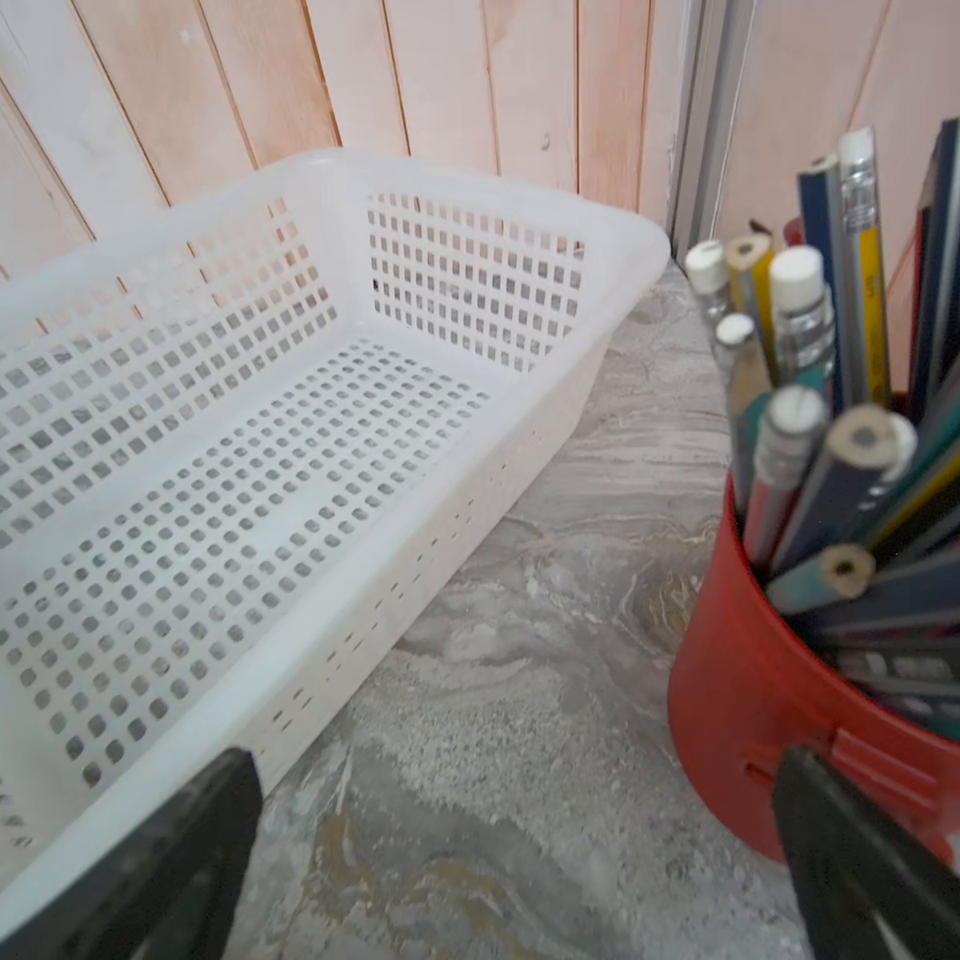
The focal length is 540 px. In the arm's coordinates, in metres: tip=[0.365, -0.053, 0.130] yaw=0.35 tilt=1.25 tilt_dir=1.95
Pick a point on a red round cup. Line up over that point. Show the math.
Red round cup: at (781, 681)
Spot straight below the gripper: (557, 903)
Offset right in the picture ≈ 0.056 m
Offset up in the picture ≈ 0.023 m
Picture right, in the arm's axes = (cos(yaw), sin(yaw)) = (cos(0.35), sin(0.35)) = (0.939, 0.343)
Picture up, in the arm's axes = (-sin(yaw), cos(yaw)) = (-0.343, 0.939)
Move = offset right × picture right + offset up × picture up = 0.056 × (0.939, 0.343) + 0.023 × (-0.343, 0.939) = (0.045, 0.041) m
Goal = tip + move = (0.365, -0.053) + (0.045, 0.041) = (0.410, -0.012) m
Distance to move = √(0.045² + 0.041²) = 0.061 m
Lined up already (within 0.02 m)? 0.061 ≥ 0.02, so no
